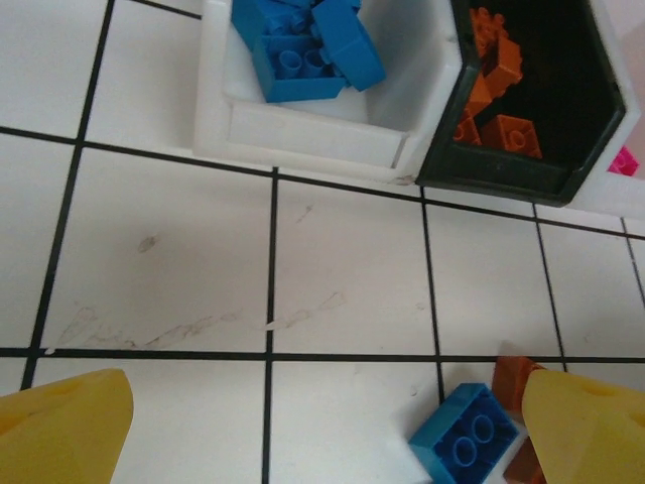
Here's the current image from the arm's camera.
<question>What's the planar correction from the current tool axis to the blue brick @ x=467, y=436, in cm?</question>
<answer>Go 7.2 cm to the right and 10.3 cm down.</answer>
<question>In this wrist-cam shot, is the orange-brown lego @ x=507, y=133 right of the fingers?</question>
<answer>Yep.</answer>
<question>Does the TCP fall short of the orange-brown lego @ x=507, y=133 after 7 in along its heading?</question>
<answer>Yep.</answer>
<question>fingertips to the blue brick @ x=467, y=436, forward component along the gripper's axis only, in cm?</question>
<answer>Around 6.7 cm forward.</answer>
